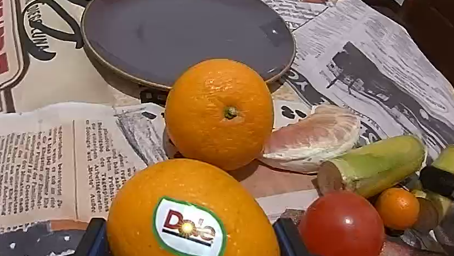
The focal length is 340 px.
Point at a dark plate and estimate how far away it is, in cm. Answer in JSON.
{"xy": [144, 27], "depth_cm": 30.2}
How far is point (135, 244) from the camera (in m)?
0.089
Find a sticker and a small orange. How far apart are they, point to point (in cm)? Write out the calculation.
Sticker: at (191, 231), depth: about 8.5 cm
Small orange: at (218, 107), depth: about 18.5 cm
Offset in the image plane: about 4.3 cm
Depth offset = 18.5 - 8.5 = 10.0 cm
Straight-line distance = sqrt(offset in the image plane^2 + depth offset^2) = sqrt(4.3^2 + 10.0^2) = 10.9 cm
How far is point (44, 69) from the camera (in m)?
0.252
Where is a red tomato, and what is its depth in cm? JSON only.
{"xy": [341, 226], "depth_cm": 15.5}
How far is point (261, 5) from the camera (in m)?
0.342
